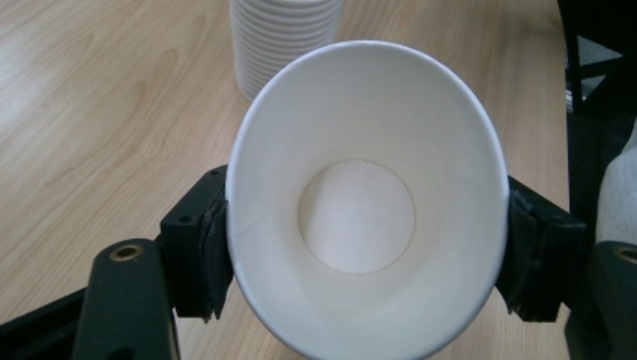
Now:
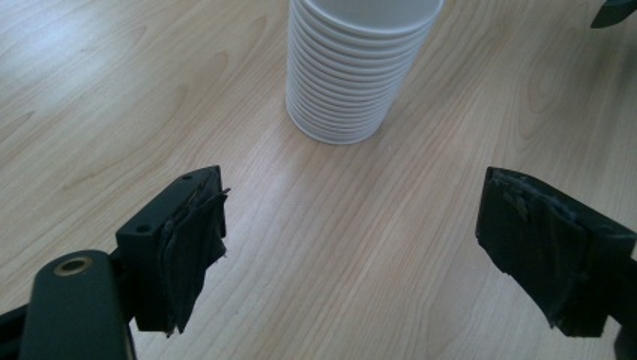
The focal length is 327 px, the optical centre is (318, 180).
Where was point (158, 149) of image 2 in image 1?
[129, 138]
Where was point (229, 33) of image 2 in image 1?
[173, 32]
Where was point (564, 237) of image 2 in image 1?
on the gripper
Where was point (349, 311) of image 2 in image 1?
hidden
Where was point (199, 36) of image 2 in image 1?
[145, 38]
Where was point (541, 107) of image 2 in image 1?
[448, 60]
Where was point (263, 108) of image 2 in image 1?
[218, 91]
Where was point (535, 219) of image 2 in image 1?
on the gripper
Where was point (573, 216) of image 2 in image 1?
on the gripper
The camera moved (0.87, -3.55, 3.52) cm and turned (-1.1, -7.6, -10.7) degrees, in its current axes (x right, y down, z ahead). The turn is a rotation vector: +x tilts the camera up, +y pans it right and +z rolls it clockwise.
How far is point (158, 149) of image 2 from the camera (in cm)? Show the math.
In image 1: (129, 138)
Lens distortion: small
Corrected for the turn = (129, 138) rotated by (1.1, 7.6, 10.7) degrees = (193, 106)
Disparity in y = 106 - 149 = -43 px
Pixels from centre = 106 - 180 = -74 px
Depth = (focal length * move down - pixels from centre * move ahead) / disparity = (327 * (-3.55) - (-74) * 3.52) / (-43) = (-1160.85 - (-260.48)) / (-43) = -900.37 / (-43) = 20.9 cm
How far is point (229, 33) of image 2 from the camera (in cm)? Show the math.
In image 1: (173, 32)
Lens distortion: small
Corrected for the turn = (173, 32) rotated by (1.1, 7.6, 10.7) degrees = (250, 11)
Disparity in y = 11 - 33 = -22 px
Pixels from centre = 11 - 180 = -169 px
Depth = (focal length * move down - pixels from centre * move ahead) / disparity = (327 * (-3.55) - (-169) * 3.52) / (-22) = (-1160.85 - (-594.88)) / (-22) = -565.97 / (-22) = 25.7 cm
